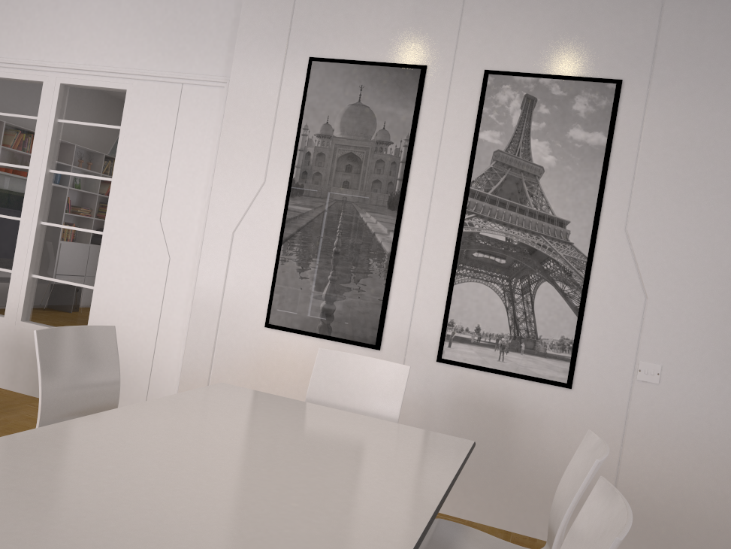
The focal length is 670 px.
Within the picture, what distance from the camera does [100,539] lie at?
1377 mm

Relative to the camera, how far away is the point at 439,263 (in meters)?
4.04

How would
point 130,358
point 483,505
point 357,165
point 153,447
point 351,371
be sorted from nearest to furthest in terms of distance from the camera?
point 153,447
point 351,371
point 483,505
point 357,165
point 130,358

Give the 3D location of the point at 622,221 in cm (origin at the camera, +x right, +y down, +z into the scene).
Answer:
(145, -30, 376)

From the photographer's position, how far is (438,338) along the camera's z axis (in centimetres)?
402

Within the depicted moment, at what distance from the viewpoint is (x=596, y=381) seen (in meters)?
3.77

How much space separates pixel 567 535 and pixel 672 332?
2253 mm

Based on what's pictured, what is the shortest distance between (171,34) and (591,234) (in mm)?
3243

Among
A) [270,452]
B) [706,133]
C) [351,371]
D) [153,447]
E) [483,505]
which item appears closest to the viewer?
[153,447]

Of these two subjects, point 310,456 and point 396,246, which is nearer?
point 310,456

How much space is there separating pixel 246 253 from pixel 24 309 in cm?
199

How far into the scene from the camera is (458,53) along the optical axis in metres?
4.05

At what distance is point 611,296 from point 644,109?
107 cm

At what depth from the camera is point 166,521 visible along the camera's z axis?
59.7 inches

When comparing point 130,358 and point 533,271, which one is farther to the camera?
point 130,358

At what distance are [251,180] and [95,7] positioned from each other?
1978 mm

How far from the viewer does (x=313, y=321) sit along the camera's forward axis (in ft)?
13.9

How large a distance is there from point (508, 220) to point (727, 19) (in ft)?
5.23

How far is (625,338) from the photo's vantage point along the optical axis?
3735 millimetres

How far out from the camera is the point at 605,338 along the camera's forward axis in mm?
3764

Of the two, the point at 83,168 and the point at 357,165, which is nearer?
the point at 357,165

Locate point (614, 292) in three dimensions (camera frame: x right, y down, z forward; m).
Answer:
(1.40, 0.10, 3.76)

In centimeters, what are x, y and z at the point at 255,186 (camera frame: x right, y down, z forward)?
(-72, -58, 439)
